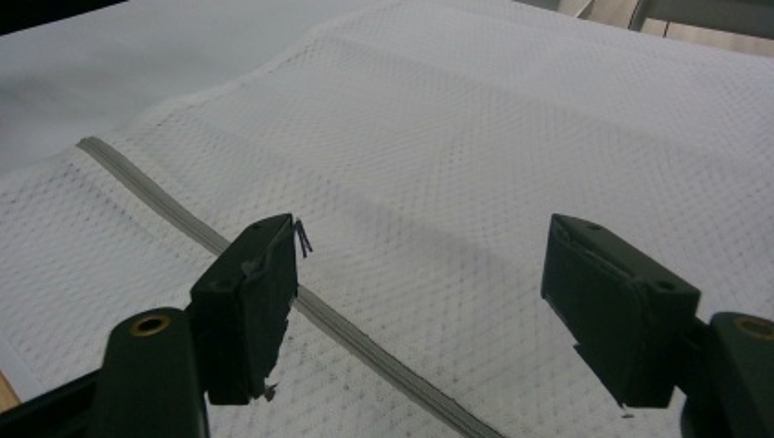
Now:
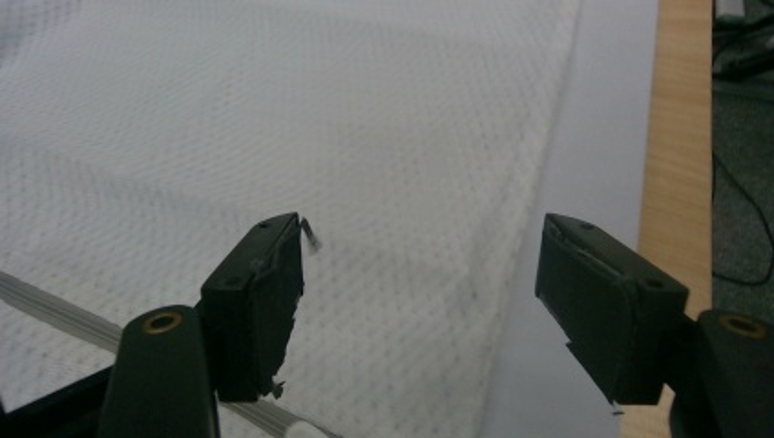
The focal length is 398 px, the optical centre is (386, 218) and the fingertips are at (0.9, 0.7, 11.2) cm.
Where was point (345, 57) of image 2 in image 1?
[572, 143]
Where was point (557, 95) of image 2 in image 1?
out of view
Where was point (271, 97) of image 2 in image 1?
[501, 162]
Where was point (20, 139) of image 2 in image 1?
[289, 158]
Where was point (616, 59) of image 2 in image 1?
out of view
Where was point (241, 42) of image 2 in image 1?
[470, 113]
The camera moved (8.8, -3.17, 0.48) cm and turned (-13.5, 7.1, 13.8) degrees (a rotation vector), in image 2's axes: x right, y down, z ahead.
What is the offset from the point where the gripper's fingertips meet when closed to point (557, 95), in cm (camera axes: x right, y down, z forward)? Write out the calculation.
In image 1: out of view, so can't triangulate
Estimated depth ≈ 22.3 cm
Right of the camera = (x - centre x) * depth / focal length = (557 - 386) * 22.3 / 398 = 9.6 cm
Down from the camera = (y - centre y) * depth / focal length = (95 - 218) * 22.3 / 398 = -6.9 cm
From the fingertips = (right, down, depth) - fingertips = (9.6, -6.9, 22.3) - (0.9, 0.7, 11.2) = (8.7, -7.6, 11.1) cm
Between the fingers? no
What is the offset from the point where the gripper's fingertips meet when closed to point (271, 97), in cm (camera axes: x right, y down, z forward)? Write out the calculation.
In image 1: (501, 162)
Lens distortion: small
With the camera's turn undone = (501, 162) rotated by (13.5, -7.1, -13.8) degrees = (427, 43)
Parallax in x = 427 - 271 = 156 px
Pixels from centre = 427 - 386 = 41 px
Depth = (focal length * move right - pixels from centre * move ahead) / parallax = (398 * 8.8 - 41 * 0.48) / 156 = (3502.4 - 19.68) / 156 = 3482.72 / 156 = 22.3 cm
Right of the camera = (x - centre x) * depth / focal length = (271 - 386) * 22.3 / 398 = -6.4 cm
Down from the camera = (y - centre y) * depth / focal length = (97 - 218) * 22.3 / 398 = -6.8 cm
From the fingertips = (right, down, depth) - fingertips = (-6.4, -6.8, 22.3) - (0.9, 0.7, 11.2) = (-7.3, -7.5, 11.1) cm
Between the fingers? no
